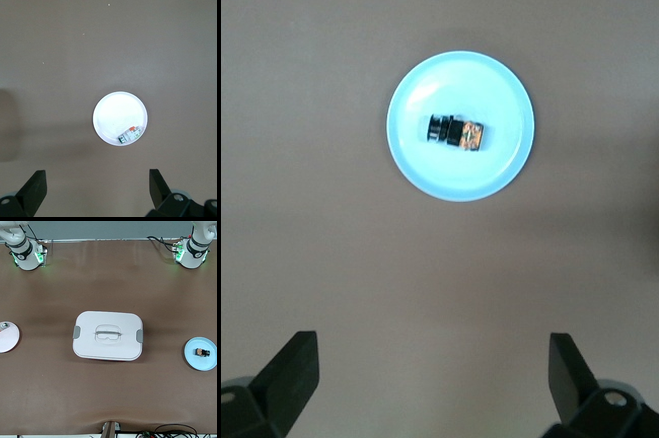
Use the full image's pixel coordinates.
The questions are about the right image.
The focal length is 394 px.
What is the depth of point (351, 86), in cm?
50.6
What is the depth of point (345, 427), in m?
0.634
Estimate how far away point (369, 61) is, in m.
0.497
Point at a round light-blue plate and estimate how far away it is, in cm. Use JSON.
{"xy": [426, 166], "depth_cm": 52.0}
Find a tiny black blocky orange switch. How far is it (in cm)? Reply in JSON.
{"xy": [456, 132], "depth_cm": 48.4}
